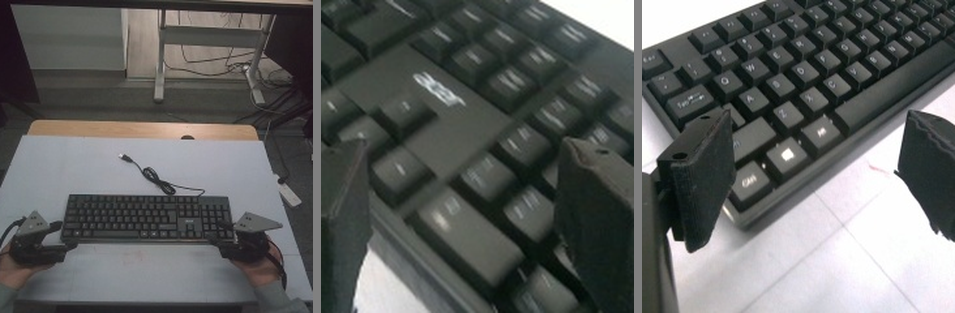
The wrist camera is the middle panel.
The keyboard at (422, 89) is farther from the camera than the spot at (394, 165) by 26 millimetres.
The distance from the keyboard at (422, 89) to the spot at (398, 7) is 49 millimetres.
From the viewpoint of this photo, the spot at (500, 99) is 167 millimetres away.
The direct distance between the spot at (500, 99) and the spot at (394, 165) works out to 49 millimetres.
From the lens, the spot at (434, 281) is about 130 millimetres away.
The spot at (452, 165) lies at roughly 150 millimetres from the camera.
Of the two, the spot at (398, 7) and the spot at (490, 231), the farther is the spot at (398, 7).
In camera coordinates, the spot at (572, 183) has a depth of 95 millimetres.
